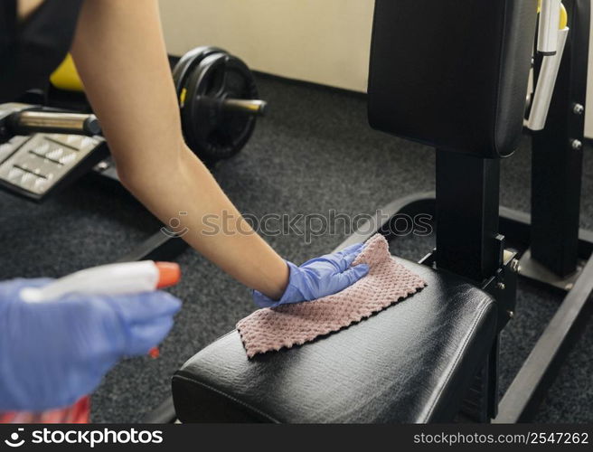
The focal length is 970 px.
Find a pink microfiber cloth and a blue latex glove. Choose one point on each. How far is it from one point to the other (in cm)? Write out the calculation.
Pink microfiber cloth: at (333, 306), depth ≈ 139.8 cm
Blue latex glove: at (318, 277), depth ≈ 142.9 cm
Offset across the image ≈ 4.5 cm
Depth offset = 142.9 - 139.8 = 3.1 cm
Distance = √(offset across the image² + depth offset²) = √(4.5² + 3.1²) = 5.5 cm
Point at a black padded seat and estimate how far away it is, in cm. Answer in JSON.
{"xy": [352, 365], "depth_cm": 129.6}
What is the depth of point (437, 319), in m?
1.379
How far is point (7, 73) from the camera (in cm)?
106.7
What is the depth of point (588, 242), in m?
2.089
